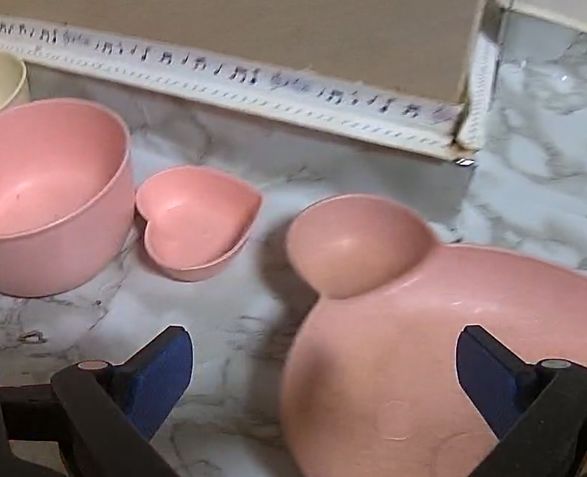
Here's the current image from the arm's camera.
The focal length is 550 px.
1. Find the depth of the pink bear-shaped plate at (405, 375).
24.3 centimetres.
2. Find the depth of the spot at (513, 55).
46.1 centimetres.
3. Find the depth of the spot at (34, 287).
25.6 centimetres.
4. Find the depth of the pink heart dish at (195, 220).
30.0 centimetres.
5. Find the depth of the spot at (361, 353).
24.3 centimetres.
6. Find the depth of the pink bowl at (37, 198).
30.3 centimetres.
